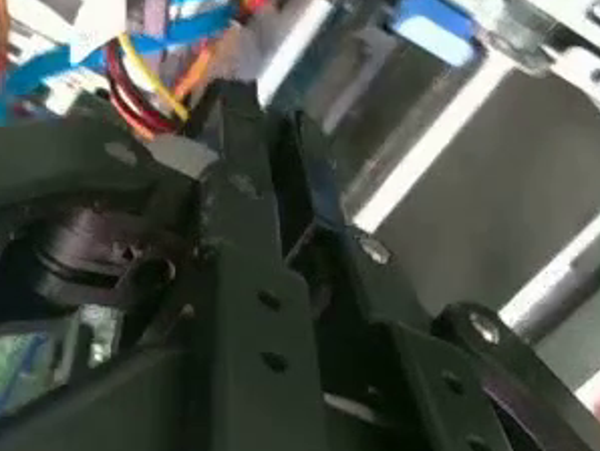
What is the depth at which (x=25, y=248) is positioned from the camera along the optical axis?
10.3cm

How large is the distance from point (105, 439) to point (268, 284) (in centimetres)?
2.9

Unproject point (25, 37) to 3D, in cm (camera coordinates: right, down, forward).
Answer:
(-11.1, -7.6, 31.0)

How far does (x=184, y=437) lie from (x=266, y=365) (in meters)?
0.012

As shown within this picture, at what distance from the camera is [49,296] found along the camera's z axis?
0.105 metres

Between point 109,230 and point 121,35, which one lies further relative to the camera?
point 121,35

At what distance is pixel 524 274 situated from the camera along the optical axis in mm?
212

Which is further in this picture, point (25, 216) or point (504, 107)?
point (504, 107)

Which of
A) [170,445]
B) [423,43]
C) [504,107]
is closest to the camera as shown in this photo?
[170,445]

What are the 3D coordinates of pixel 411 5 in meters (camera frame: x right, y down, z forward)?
(0.022, -0.044, 0.161)

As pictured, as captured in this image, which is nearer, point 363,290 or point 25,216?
point 25,216

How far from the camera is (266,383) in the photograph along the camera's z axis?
7.8 cm

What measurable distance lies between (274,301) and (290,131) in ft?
0.212

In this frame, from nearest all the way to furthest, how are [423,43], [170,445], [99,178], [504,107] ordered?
[170,445] → [99,178] → [423,43] → [504,107]

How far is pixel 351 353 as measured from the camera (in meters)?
0.111

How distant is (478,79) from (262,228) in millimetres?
84

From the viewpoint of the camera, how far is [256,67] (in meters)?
0.190

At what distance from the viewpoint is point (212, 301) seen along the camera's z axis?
87 millimetres

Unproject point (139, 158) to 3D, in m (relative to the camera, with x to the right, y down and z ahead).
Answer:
(-0.023, -0.009, 0.111)

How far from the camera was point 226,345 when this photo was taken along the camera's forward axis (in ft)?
0.262

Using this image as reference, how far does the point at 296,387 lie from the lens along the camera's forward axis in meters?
0.080

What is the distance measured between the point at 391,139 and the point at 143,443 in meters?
0.127

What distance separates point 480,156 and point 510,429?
17.7cm
